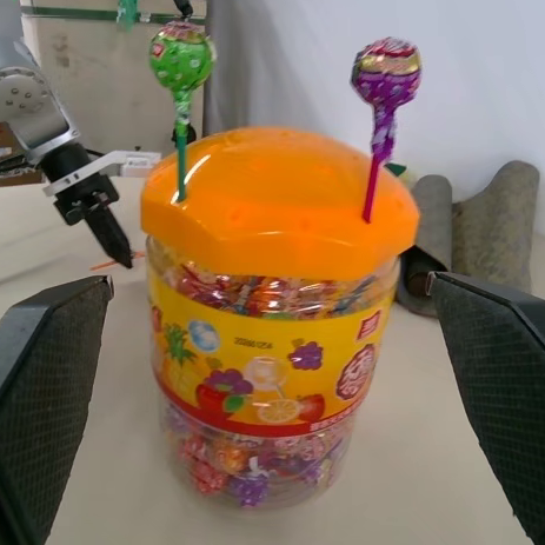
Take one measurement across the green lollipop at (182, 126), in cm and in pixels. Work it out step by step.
True size ≈ 7.3 cm
Opposite edges: (182, 21), (182, 200)
Size in the image = 200 − 21 = 179 px
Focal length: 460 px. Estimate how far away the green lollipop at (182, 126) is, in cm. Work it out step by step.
Depth = focal length × true size ÷ size in the image = 460 × 7.3 ÷ 179 = 18.8 cm
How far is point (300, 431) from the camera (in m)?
0.248
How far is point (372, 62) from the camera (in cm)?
17.7
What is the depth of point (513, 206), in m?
0.604
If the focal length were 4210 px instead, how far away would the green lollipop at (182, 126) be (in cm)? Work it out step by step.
Depth = focal length × true size ÷ size in the image = 4210 × 7.3 ÷ 179 = 171.7 cm
